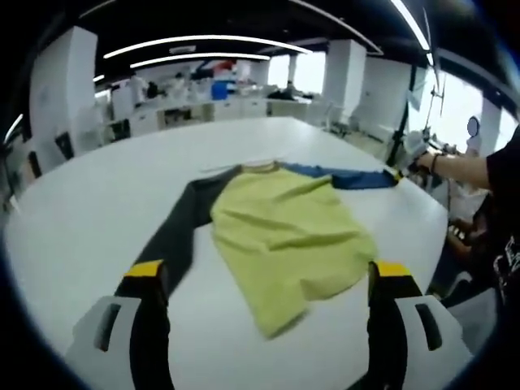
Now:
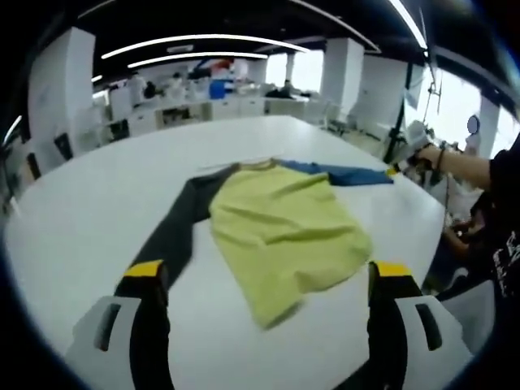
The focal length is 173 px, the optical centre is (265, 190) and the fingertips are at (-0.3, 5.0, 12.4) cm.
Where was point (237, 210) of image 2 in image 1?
[240, 214]
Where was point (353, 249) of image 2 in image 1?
[358, 254]
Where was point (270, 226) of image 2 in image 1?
[274, 231]
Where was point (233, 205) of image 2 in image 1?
[236, 209]
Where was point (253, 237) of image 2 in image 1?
[256, 243]
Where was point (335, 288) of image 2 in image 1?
[341, 295]
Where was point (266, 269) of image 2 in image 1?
[270, 276]
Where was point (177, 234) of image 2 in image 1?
[178, 238]
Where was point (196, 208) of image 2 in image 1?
[197, 212]
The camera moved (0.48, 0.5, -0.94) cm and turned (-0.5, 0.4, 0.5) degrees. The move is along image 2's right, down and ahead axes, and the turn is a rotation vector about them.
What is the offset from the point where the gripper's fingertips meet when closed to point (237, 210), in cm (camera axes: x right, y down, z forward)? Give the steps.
Same point in image 1: (240, 214)
Lens distortion: small
Corrected for the turn = (240, 214) rotated by (0.5, -0.4, -0.5) degrees = (239, 213)
Shift in y = 213 - 210 = 3 px, too small to triangulate
Depth ≈ 33.9 cm
Right of the camera ≈ -5.6 cm
Down from the camera ≈ 3.8 cm
From the fingertips = (right, down, depth) - fingertips = (-5.6, 3.8, 33.9) - (-0.3, 5.0, 12.4) = (-5.3, -1.2, 21.5) cm
If I closed now, would that point be between the fingertips? no
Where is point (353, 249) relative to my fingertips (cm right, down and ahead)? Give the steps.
Same point in image 1: (358, 254)
Lens distortion: too large to triangulate
Depth ≈ 27.3 cm
Right of the camera ≈ 16.0 cm
Down from the camera ≈ 10.6 cm
From the fingertips = (right, down, depth) - fingertips = (16.0, 10.6, 27.3) - (-0.3, 5.0, 12.4) = (16.3, 5.6, 14.9) cm
If I closed now, would that point be between the fingertips? no
